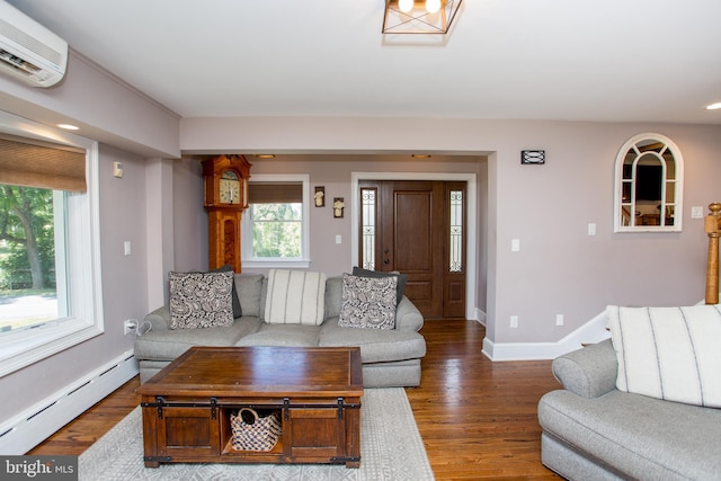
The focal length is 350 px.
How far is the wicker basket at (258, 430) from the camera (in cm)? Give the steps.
Opposite edges: (231, 429), (282, 429)
Actual size ≈ 27.4 cm
Apparent size = 282 - 231 = 51 px
Depth = focal length * actual size / apparent size = 350 * 27.4 / 51 = 188.0 cm
